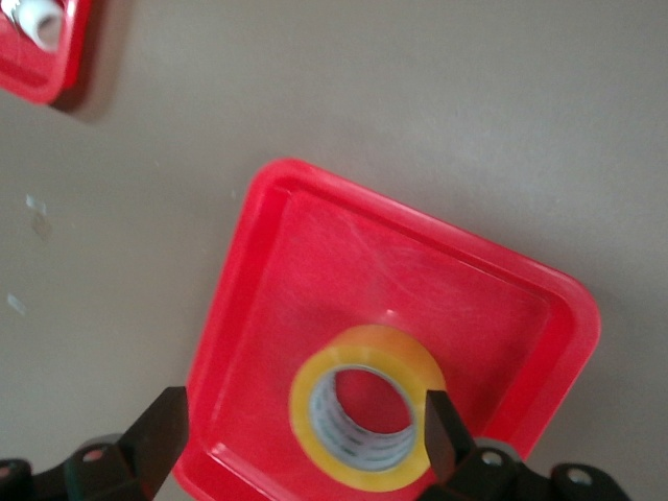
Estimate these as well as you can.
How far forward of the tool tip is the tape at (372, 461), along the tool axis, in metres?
0.125 metres

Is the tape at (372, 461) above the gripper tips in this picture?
no

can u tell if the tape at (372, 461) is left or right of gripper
right

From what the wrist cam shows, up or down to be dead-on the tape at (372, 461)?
down

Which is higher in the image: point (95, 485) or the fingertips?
the fingertips

